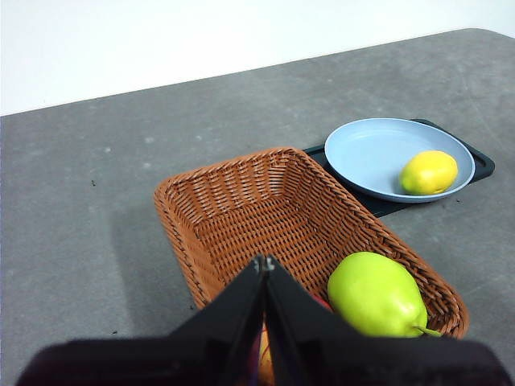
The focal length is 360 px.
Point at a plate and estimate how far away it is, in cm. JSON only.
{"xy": [368, 150], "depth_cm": 56.7}
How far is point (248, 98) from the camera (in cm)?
71.4
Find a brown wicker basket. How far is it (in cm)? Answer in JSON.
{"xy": [267, 201], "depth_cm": 47.6}
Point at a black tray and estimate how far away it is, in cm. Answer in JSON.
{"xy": [380, 207], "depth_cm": 47.0}
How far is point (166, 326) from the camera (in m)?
0.353
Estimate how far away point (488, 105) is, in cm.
68.5
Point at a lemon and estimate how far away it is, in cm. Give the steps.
Position in the image: (430, 172)
Edge pixels: (428, 150), (428, 194)
Span in pixels = 194 − 150 = 44 px
True span ≈ 5.8 cm
Distance from the camera = focal length × true span / span in pixels = 360 × 5.8 / 44 = 47.5 cm
